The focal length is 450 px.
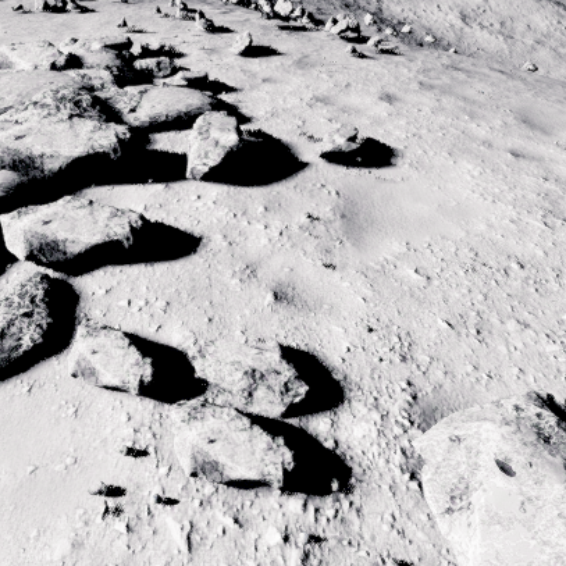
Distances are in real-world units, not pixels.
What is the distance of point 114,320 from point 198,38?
8704 mm

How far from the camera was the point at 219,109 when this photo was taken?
21.9 ft

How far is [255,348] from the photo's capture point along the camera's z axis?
108 inches

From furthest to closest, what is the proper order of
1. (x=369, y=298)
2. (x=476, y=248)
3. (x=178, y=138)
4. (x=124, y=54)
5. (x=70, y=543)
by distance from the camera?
(x=124, y=54), (x=178, y=138), (x=476, y=248), (x=369, y=298), (x=70, y=543)

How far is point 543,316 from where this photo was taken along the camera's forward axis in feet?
11.3

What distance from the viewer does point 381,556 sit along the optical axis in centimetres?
206

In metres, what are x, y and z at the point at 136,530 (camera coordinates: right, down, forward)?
(-0.72, 1.22, 2.06)

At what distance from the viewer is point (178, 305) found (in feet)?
10.7

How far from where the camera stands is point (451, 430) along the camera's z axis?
2262 millimetres

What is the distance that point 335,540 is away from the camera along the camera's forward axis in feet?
6.90

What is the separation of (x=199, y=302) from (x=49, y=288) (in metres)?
1.15

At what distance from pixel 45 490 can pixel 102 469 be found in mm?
306

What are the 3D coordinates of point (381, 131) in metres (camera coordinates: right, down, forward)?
(1.26, -2.00, 6.22)

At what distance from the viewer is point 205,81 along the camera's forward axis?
7195 mm

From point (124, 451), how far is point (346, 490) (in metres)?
1.19

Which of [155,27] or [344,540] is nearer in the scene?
[344,540]

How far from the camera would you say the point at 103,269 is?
3549 millimetres

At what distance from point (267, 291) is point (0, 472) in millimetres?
2081

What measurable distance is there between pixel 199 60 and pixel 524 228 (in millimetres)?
7002

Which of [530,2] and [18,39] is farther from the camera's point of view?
[530,2]

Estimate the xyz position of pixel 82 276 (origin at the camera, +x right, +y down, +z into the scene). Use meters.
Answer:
(-1.66, -0.05, 3.48)

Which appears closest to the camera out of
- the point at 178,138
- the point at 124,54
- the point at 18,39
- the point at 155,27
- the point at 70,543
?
the point at 70,543

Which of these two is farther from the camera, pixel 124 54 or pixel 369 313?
pixel 124 54
